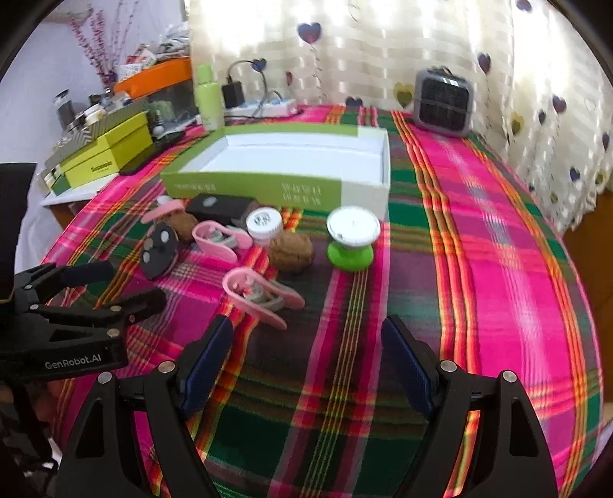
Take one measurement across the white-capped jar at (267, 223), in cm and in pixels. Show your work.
Real span ≈ 2.7 cm
Edge pixels: (249, 234), (281, 216)
Span in pixels = √((281 - 249)² + (234 - 216)²) = 37 px
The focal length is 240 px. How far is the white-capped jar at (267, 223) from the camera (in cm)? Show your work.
Distance = focal length × real span / span in pixels = 240 × 2.7 / 37 = 17.5 cm
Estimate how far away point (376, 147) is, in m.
0.276
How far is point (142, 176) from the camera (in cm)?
32.0
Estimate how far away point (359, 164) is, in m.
0.259
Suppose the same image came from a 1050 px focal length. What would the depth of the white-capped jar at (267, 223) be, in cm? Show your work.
Distance = focal length × real span / span in pixels = 1050 × 2.7 / 37 = 76.6 cm
